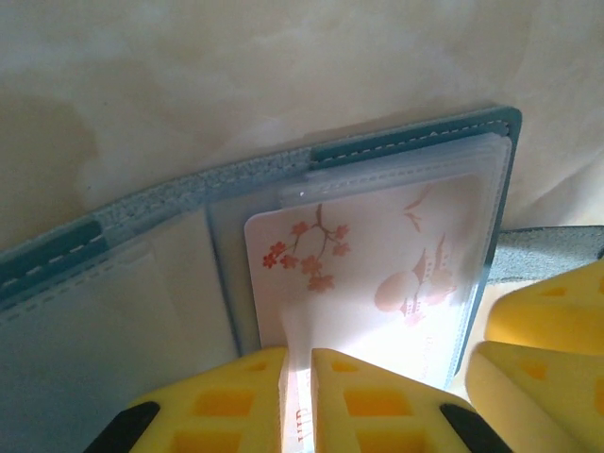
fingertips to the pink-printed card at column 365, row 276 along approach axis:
0.007 metres.
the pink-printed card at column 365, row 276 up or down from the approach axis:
Up.
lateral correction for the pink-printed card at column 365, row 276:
Right.
